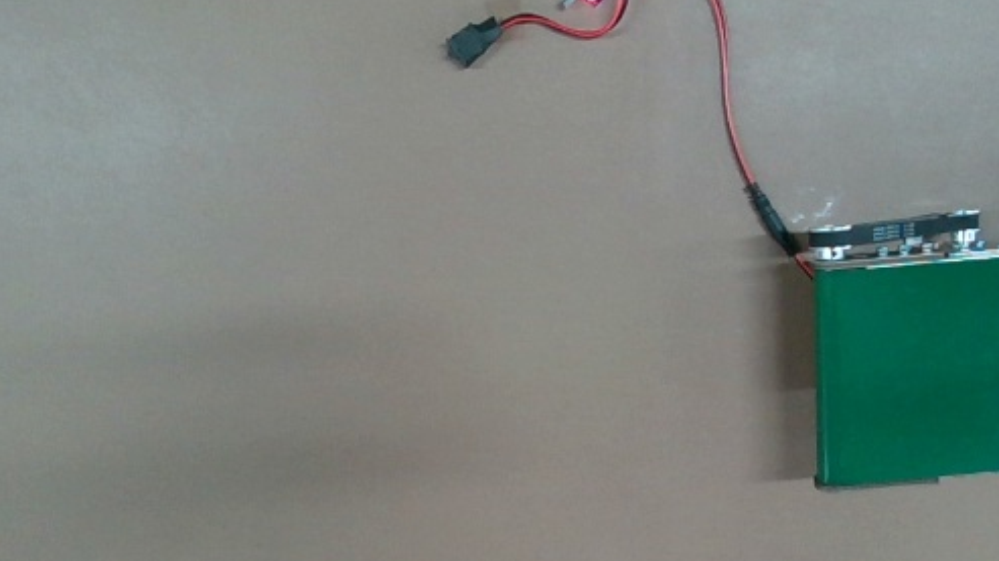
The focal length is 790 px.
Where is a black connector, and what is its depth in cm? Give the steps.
Position in the image: (465, 47)
Edge pixels: (452, 59), (493, 19)
Apparent size = √((493 − 452)² + (59 − 19)²) = 57 px
Real size ≈ 3.8 cm
Depth = focal length × real size / apparent size = 790 × 3.8 / 57 = 52.7 cm
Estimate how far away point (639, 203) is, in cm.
56.1
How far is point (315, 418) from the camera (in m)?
0.594
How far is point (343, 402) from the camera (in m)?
0.591
